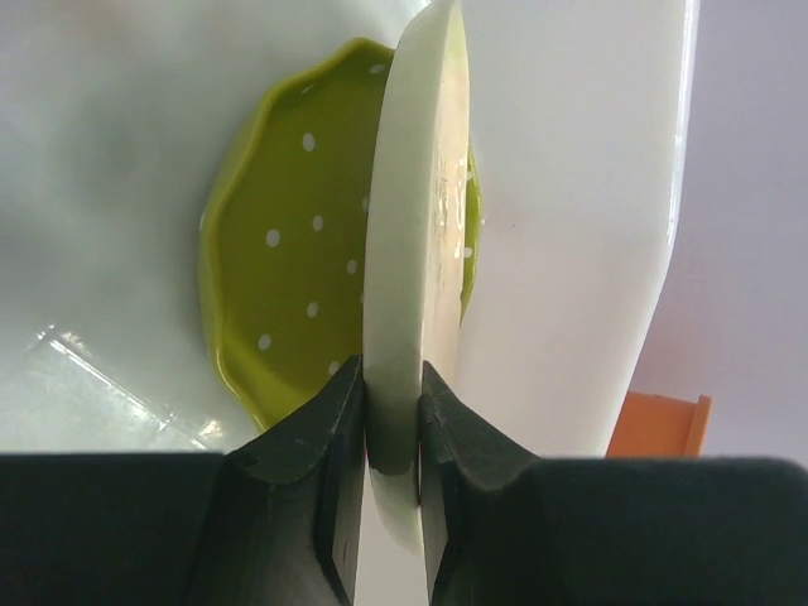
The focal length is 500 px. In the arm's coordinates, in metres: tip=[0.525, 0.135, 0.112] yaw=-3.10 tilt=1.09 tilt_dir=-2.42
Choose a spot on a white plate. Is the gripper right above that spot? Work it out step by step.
White plate: pixel (417, 217)
Spot straight below the gripper: (234, 325)
Offset right in the picture ~ -0.018 m, ignoring height (the point only appears right of the landing spot because of the viewpoint)
Offset up in the picture ~ 0.047 m
Picture right, in the arm's axes = (cos(yaw), sin(yaw)) = (cos(-3.10), sin(-3.10)) = (-0.999, -0.042)
Picture up, in the arm's axes = (-sin(yaw), cos(yaw)) = (0.042, -0.999)
Move = offset right * picture right + offset up * picture up = -0.018 * (-0.999, -0.042) + 0.047 * (0.042, -0.999) = (0.020, -0.046) m
Goal = tip + move = (0.525, 0.135) + (0.020, -0.046) = (0.545, 0.089) m
Length of the move = sqrt(0.020**2 + (-0.046)**2) = 0.050 m
Lined up (within 0.02 m)? 0.050 >= 0.02, so no
